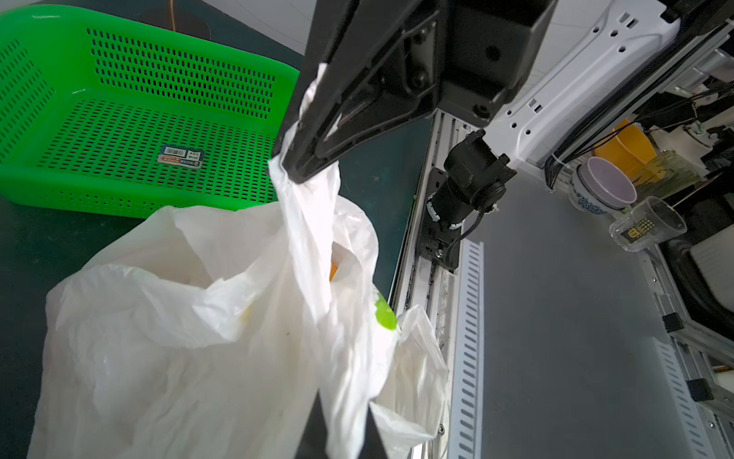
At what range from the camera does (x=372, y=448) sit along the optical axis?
0.219ft

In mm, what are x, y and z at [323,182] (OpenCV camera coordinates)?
(-19, -19, 131)

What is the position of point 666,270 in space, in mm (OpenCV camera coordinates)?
(636, 80, 708)

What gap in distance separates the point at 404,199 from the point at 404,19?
42.7cm

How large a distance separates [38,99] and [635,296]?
0.985 m

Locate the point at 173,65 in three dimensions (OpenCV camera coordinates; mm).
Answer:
(-272, -216, 398)

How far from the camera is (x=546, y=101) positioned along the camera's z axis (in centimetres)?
35.8

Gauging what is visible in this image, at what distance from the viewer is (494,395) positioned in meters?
0.400

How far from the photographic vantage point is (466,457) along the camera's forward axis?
34.8 centimetres

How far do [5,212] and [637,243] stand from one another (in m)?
1.010

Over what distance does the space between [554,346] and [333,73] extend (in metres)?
0.516

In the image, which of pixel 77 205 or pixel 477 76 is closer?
pixel 477 76

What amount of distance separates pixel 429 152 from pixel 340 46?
53.5cm

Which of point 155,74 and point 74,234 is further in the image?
point 155,74

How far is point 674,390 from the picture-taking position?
527mm

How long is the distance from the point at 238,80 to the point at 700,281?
52.43 inches

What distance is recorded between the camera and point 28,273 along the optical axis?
0.888 ft

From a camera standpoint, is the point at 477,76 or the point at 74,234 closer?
the point at 477,76

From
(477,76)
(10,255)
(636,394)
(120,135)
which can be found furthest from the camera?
(636,394)

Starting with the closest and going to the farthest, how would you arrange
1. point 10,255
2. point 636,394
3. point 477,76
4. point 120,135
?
1. point 477,76
2. point 10,255
3. point 120,135
4. point 636,394

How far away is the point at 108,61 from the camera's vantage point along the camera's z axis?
378 millimetres

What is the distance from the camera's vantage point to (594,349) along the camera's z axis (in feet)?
1.658

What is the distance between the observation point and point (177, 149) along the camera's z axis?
1.311 feet
